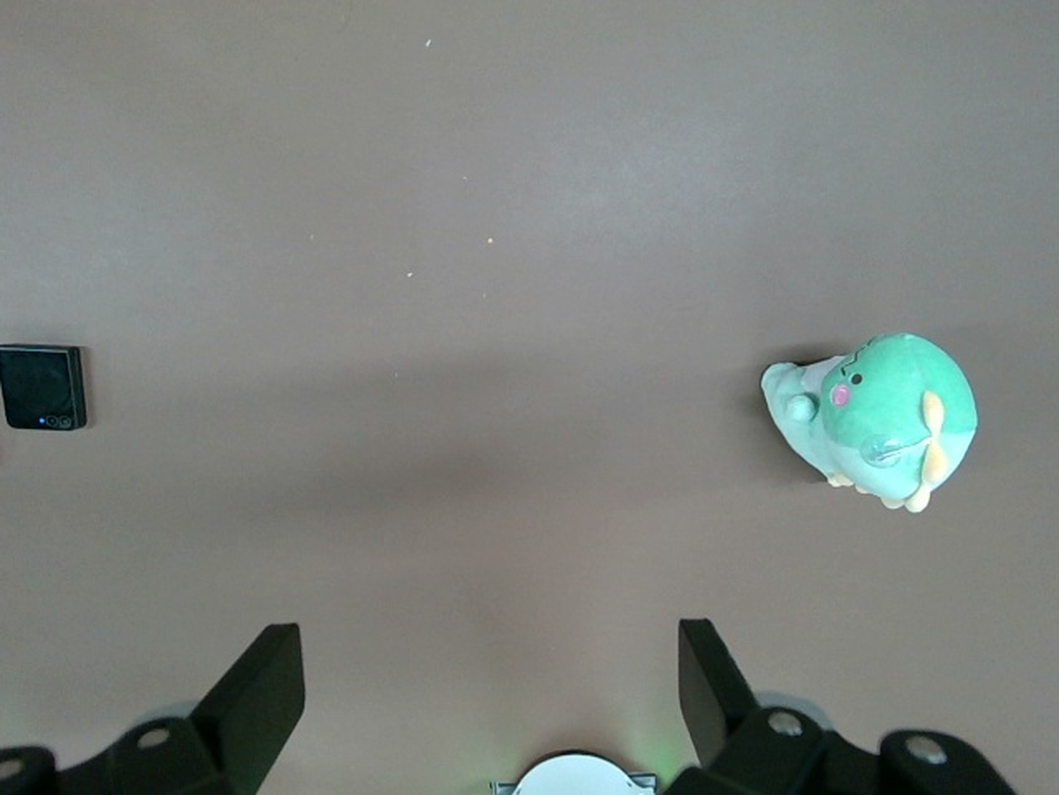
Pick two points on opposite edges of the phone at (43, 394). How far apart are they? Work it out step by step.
True size ≈ 8.5 cm
Edges: (43, 346), (43, 429)
Apparent size = 429 − 346 = 83 px
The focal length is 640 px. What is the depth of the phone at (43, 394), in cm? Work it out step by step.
Depth = focal length × true size / apparent size = 640 × 8.5 / 83 = 65.5 cm
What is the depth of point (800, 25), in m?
0.550
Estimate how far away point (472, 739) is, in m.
0.726
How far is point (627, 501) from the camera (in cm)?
65.4
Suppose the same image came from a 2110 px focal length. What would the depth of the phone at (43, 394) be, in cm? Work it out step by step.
Depth = focal length × true size / apparent size = 2110 × 8.5 / 83 = 216.1 cm
